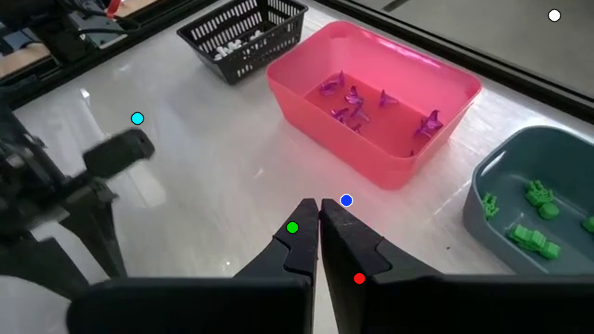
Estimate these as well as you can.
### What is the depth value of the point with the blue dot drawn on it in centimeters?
~29.6 cm

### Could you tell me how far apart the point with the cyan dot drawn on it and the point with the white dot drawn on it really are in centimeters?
~223.1 cm

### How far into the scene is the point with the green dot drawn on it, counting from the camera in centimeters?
~8.2 cm

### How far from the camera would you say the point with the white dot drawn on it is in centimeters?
~167.4 cm

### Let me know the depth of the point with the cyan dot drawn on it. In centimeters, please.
~40.5 cm

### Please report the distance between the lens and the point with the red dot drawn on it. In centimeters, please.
~6.5 cm

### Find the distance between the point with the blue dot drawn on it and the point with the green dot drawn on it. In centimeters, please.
~22.1 cm

